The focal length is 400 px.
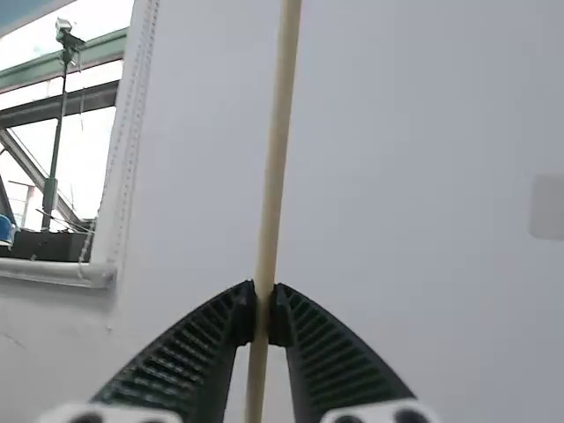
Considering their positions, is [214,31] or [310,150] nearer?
[310,150]

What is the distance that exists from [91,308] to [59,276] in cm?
6.5

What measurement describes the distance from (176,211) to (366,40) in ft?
1.040

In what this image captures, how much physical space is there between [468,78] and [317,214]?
0.688ft

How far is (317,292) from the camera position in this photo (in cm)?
44.3

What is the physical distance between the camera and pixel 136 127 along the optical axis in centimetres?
57.0

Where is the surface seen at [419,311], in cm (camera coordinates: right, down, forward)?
(12.8, 10.0, 40.0)

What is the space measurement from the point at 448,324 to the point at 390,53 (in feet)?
0.963

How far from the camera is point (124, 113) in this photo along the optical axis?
1.850ft

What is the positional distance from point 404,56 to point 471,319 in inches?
11.07

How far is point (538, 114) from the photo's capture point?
37.8cm

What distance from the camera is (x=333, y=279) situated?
1.436 feet

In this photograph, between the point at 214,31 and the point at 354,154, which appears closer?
the point at 354,154

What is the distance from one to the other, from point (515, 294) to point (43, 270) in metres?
0.589

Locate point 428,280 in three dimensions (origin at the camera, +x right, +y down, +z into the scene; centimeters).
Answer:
(13.8, 6.9, 39.9)

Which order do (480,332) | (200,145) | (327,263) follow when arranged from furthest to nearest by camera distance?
(200,145)
(327,263)
(480,332)

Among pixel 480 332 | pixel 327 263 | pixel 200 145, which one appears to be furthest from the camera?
pixel 200 145

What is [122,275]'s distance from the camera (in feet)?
1.827

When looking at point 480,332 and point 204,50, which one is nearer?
point 480,332

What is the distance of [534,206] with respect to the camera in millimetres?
371

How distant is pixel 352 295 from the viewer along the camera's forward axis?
16.83 inches

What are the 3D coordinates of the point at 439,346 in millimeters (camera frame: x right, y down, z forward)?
(144, 131, 389)

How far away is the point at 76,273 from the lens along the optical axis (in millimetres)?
533
